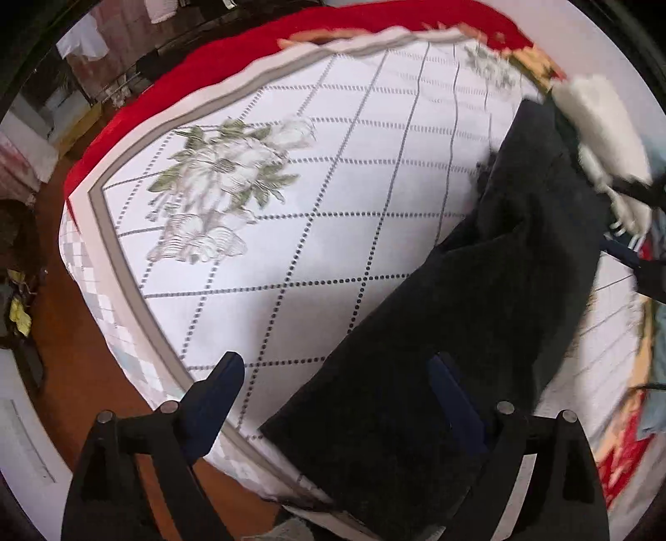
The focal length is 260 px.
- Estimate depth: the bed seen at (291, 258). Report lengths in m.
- 0.21 m
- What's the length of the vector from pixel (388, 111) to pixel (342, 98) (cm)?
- 6 cm
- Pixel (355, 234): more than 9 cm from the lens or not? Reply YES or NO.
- YES
